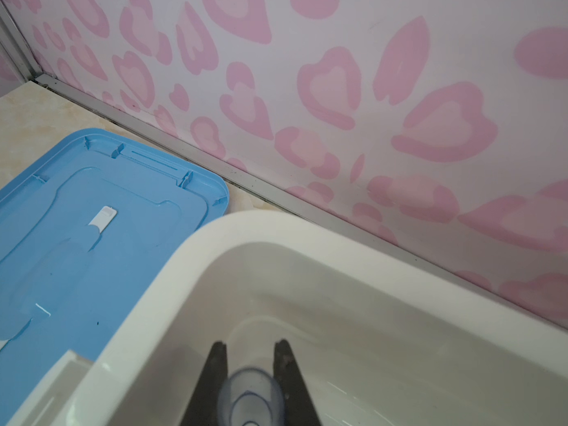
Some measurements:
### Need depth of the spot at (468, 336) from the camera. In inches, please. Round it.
about 4in

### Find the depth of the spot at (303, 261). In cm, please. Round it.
about 10cm

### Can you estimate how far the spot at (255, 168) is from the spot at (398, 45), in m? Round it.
about 0.20m

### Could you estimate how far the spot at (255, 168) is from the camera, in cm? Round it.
about 35cm

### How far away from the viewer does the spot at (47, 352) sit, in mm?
about 208mm

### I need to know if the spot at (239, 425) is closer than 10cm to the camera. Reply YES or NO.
YES

